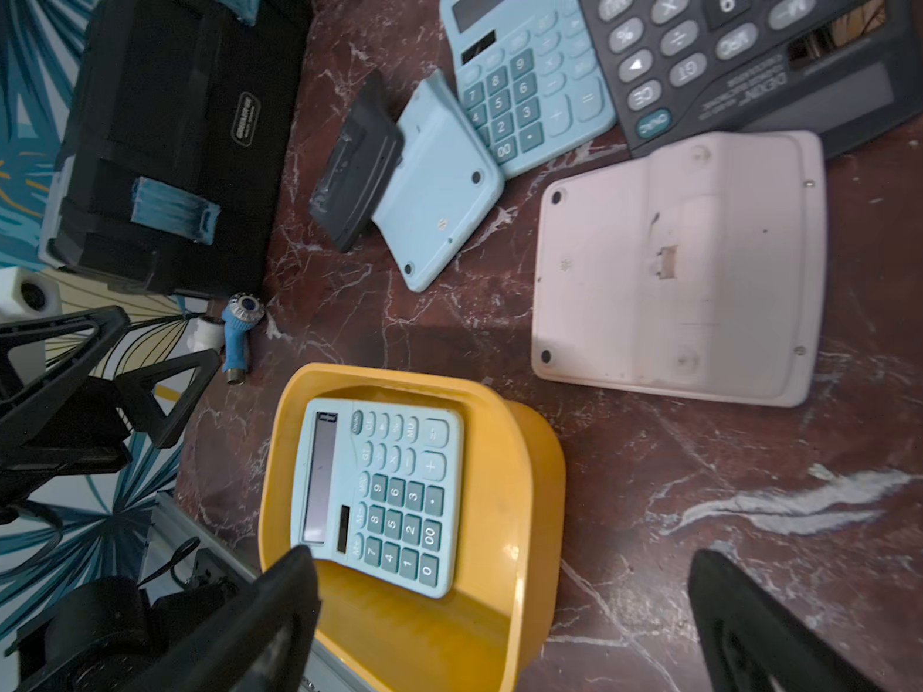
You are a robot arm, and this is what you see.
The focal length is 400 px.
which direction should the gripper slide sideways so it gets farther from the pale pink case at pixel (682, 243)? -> left
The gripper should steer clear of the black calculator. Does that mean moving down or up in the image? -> down
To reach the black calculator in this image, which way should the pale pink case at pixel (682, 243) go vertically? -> up
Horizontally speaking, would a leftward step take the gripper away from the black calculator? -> yes
